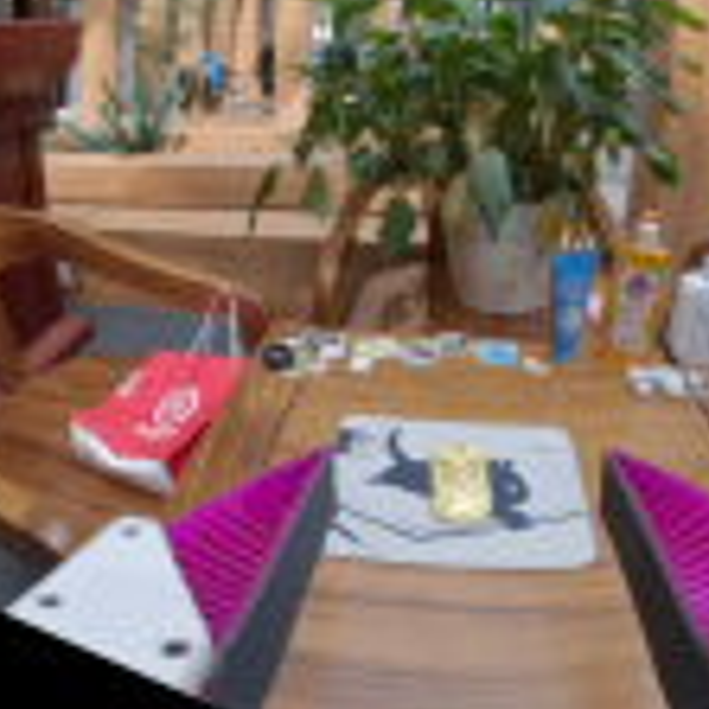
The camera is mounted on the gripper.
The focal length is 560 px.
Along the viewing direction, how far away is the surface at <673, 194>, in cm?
It's 155.7 centimetres away.
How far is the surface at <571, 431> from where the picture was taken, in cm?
Somewhere near 61.1 centimetres.
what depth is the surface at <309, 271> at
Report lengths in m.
It's 1.840 metres away.
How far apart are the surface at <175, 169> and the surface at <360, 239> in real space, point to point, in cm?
Close to 101.9 centimetres.
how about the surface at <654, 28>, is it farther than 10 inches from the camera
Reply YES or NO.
YES.
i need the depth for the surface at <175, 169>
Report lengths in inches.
The camera is 88.1 inches from the surface at <175, 169>.
